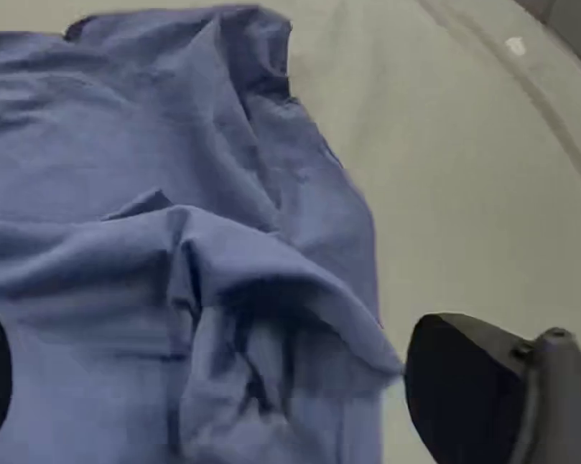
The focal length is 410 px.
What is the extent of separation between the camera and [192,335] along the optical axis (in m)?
0.159

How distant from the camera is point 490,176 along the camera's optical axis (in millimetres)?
305

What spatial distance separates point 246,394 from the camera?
0.155 metres

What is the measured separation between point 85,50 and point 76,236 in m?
0.161

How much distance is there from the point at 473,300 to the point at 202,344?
15.9 centimetres

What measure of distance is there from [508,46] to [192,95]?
0.510 meters

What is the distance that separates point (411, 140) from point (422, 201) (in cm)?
6.2

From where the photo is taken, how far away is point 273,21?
0.280 meters

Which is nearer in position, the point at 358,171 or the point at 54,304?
the point at 54,304

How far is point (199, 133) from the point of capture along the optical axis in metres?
0.212

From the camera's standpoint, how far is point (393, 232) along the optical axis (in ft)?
0.794

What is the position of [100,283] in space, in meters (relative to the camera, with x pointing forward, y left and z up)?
(0.151, 0.073, -0.023)

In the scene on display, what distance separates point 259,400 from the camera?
15.7 cm

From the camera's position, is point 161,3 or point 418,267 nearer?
point 418,267

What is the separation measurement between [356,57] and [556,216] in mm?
232

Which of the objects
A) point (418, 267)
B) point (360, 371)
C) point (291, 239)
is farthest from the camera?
point (418, 267)

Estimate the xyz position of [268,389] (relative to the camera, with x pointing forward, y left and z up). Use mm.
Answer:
(158, 7, -63)

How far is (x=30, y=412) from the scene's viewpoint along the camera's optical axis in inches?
4.95

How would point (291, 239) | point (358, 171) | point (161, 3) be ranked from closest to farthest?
1. point (291, 239)
2. point (358, 171)
3. point (161, 3)

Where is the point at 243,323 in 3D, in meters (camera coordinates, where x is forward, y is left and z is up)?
(0.162, 0.018, -0.037)

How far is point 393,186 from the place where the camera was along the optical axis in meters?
0.265

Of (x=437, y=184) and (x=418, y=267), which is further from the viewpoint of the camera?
(x=437, y=184)

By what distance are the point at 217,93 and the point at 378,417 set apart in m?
0.191
